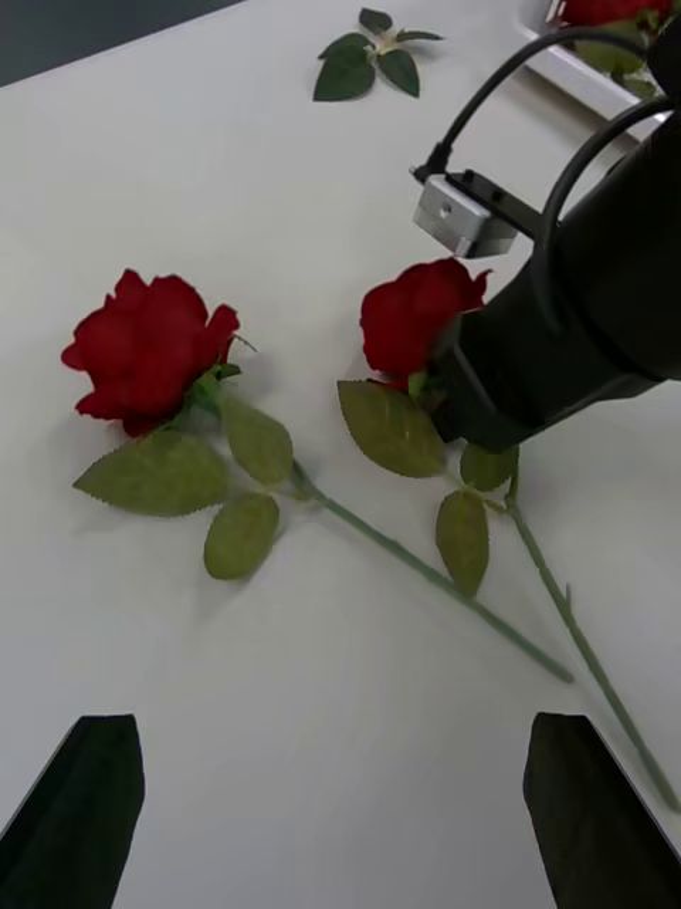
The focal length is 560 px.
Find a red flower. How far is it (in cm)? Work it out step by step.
Location: (400, 327)
Edge pixels: (368, 361), (459, 263)
Size in the image = √((459 - 368)² + (361 - 263)²) = 134 px
Physical size ≈ 7.4 cm
Distance from the camera = focal length × physical size / size in the image = 560 × 7.4 / 134 = 30.9 cm
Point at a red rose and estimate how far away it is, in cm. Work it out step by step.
Location: (141, 358)
Edge pixels: (90, 413), (196, 292)
Size in the image = √((196 - 90)² + (413 - 292)²) = 161 px
Physical size ≈ 8.5 cm
Distance from the camera = focal length × physical size / size in the image = 560 × 8.5 / 161 = 29.6 cm
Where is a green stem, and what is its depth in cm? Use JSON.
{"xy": [563, 604], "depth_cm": 30.8}
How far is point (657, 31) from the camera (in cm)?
51.3
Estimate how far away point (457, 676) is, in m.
0.282
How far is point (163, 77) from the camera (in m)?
0.448
